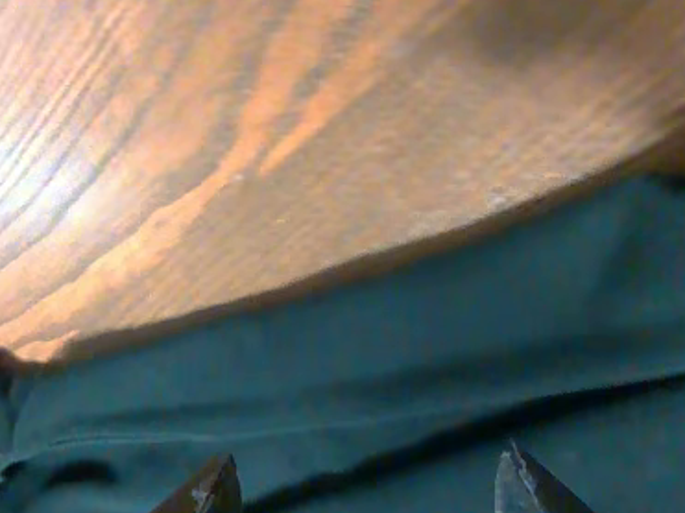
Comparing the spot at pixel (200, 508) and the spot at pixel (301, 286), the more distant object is the spot at pixel (301, 286).
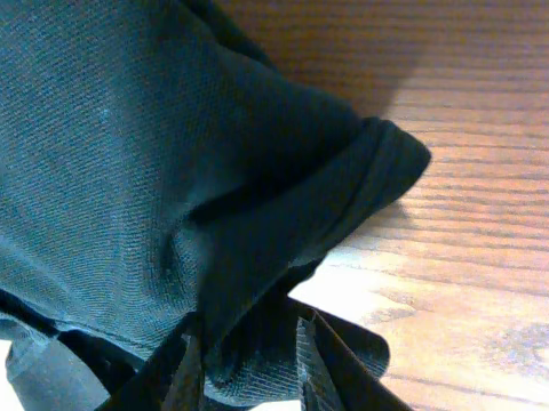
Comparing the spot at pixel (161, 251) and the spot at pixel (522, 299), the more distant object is the spot at pixel (522, 299).
